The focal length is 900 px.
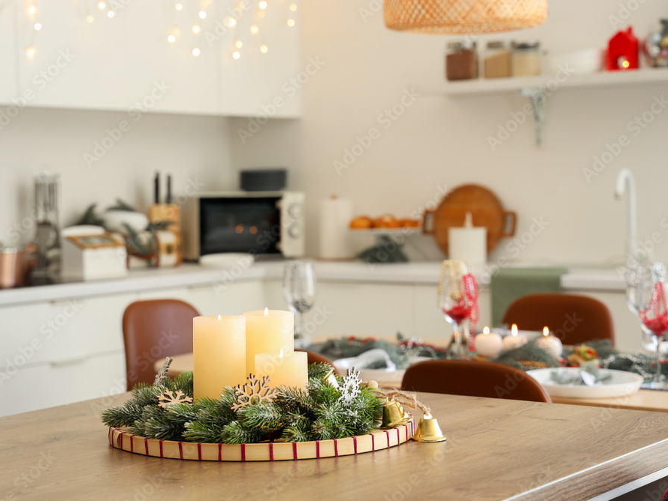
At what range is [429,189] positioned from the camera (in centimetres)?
413

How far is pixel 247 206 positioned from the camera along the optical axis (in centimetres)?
413

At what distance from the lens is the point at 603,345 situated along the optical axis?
2161mm

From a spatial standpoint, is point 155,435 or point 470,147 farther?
point 470,147

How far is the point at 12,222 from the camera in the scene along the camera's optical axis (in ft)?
12.0

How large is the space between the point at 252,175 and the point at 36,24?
55.4 inches

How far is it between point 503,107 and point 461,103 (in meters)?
0.20

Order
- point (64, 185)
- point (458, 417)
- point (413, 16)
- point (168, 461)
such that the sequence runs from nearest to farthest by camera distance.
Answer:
1. point (168, 461)
2. point (458, 417)
3. point (413, 16)
4. point (64, 185)

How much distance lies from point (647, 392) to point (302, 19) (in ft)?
10.2

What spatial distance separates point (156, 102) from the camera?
3.76 metres

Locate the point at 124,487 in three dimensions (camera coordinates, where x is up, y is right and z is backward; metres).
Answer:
(-0.24, -0.21, -0.91)

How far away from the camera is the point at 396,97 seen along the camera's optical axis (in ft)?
13.7

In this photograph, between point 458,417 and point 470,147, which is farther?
point 470,147

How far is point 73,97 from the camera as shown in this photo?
3427 millimetres

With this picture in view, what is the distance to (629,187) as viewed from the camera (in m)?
3.53

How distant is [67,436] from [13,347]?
2000 mm

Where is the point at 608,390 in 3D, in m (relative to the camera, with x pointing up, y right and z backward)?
(-0.27, 0.52, -1.72)

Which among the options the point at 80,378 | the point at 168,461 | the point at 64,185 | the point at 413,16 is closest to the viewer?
the point at 168,461

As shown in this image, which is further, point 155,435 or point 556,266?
point 556,266

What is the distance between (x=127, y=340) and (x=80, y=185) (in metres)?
1.45

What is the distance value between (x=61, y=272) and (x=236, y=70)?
1244 mm

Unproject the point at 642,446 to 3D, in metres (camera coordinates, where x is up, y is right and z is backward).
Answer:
(-0.22, 0.35, -1.03)

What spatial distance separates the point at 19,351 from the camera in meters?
3.03
